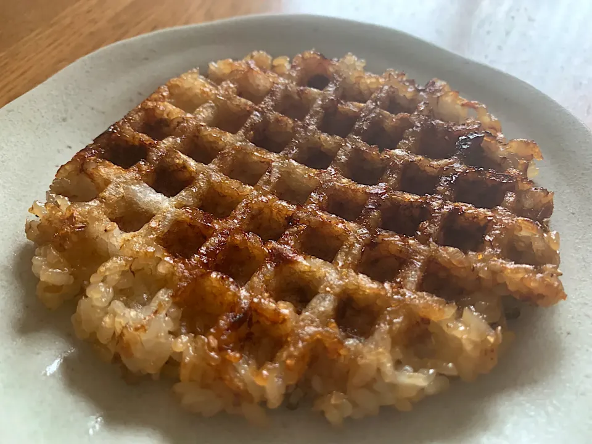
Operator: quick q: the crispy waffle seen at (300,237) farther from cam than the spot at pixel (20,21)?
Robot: No.
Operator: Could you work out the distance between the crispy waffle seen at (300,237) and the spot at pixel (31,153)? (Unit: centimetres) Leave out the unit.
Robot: 8.1
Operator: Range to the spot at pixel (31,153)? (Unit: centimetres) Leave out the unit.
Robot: 22.3
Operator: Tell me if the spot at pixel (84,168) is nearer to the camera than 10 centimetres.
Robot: No.
